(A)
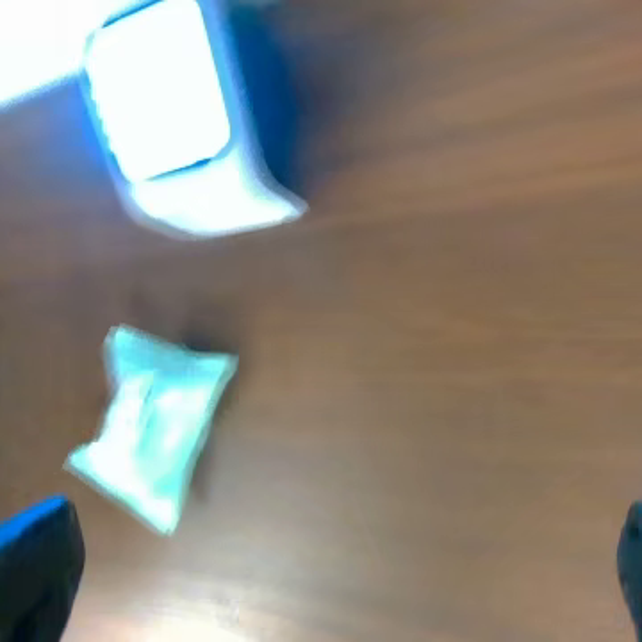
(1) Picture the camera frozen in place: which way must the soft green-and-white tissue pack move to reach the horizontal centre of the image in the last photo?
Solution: right
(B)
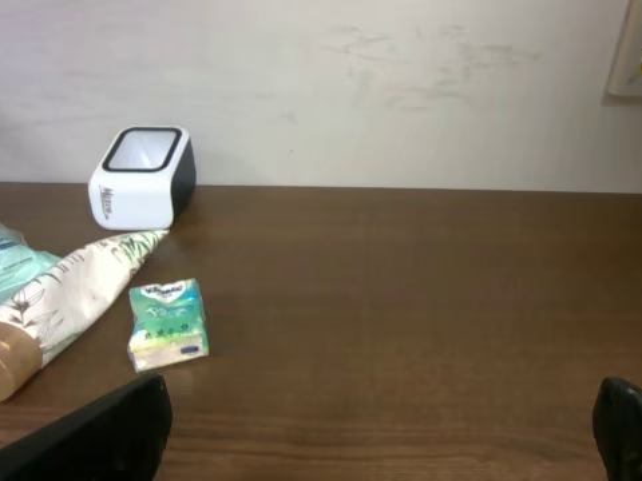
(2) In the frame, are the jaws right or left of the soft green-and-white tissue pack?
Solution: right
